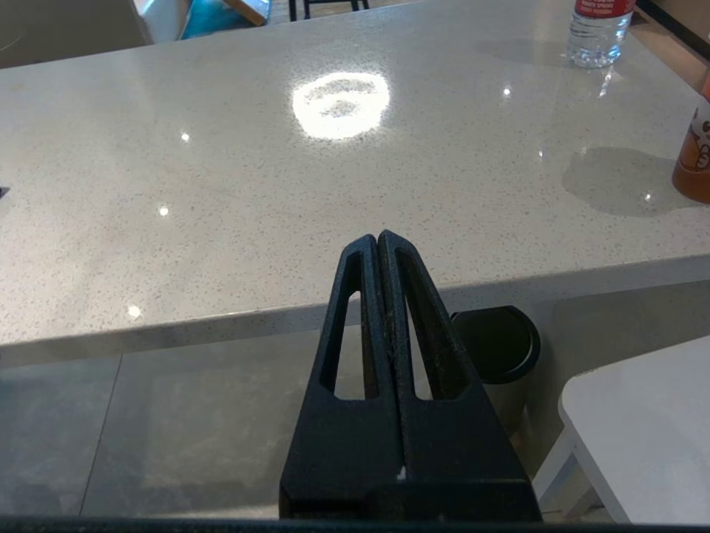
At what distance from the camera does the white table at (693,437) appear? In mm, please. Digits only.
393

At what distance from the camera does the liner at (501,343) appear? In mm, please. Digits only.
927

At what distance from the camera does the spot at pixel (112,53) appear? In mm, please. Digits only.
764

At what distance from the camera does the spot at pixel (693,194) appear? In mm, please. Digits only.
441

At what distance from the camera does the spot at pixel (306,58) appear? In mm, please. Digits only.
676

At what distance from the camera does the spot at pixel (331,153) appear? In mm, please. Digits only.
523

